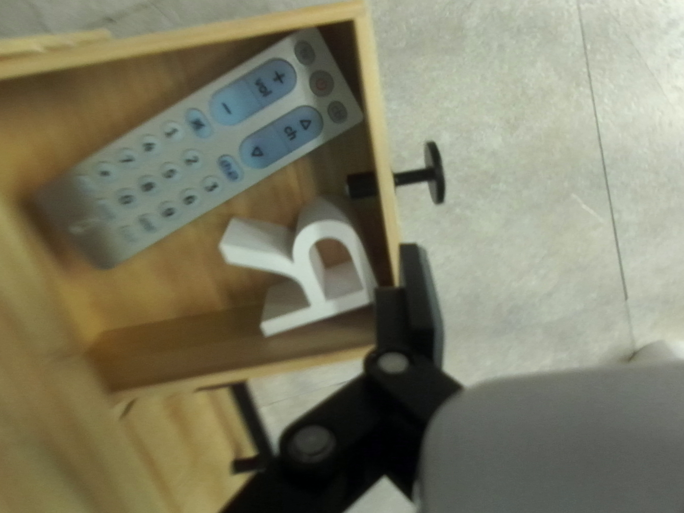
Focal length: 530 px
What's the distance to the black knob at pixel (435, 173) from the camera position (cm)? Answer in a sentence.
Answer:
Measured from the camera, the black knob at pixel (435, 173) is 24.9 centimeters away.
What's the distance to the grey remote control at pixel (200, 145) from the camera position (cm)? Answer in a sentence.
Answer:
Measured from the camera, the grey remote control at pixel (200, 145) is 23.8 centimeters away.
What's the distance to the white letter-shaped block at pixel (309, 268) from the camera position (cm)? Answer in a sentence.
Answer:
Measured from the camera, the white letter-shaped block at pixel (309, 268) is 25.0 centimeters away.
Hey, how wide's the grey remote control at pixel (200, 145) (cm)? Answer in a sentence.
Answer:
For the grey remote control at pixel (200, 145), the width is 4.7 centimeters.
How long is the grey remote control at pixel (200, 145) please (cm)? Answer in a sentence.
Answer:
Measured end to end, the grey remote control at pixel (200, 145) is approximately 15.1 centimeters.
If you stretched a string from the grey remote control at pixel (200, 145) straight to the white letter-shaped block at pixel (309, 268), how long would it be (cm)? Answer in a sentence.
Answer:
The Euclidean distance from the grey remote control at pixel (200, 145) to the white letter-shaped block at pixel (309, 268) measures 7.4 centimeters.
